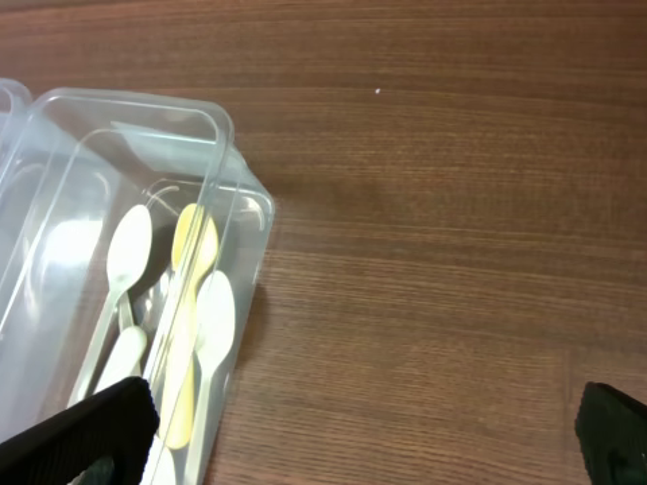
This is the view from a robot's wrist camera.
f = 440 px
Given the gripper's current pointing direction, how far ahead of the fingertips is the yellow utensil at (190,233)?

5.3 inches

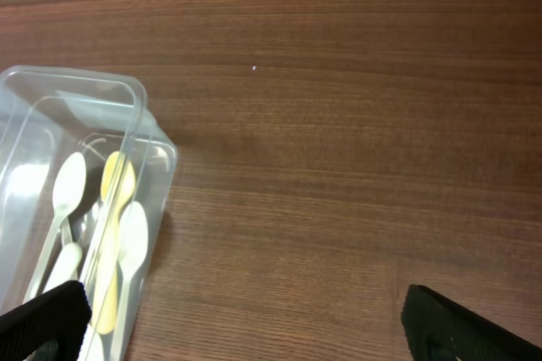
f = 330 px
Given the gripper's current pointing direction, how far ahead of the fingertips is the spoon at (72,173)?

8.1 inches

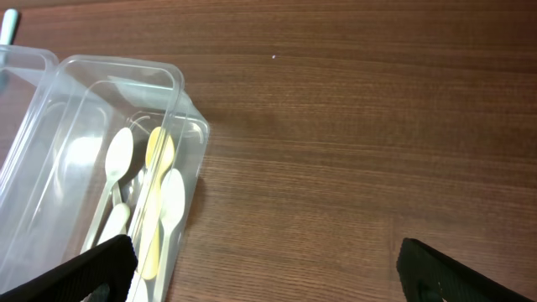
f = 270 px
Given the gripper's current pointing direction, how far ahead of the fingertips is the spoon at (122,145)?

8.1 inches

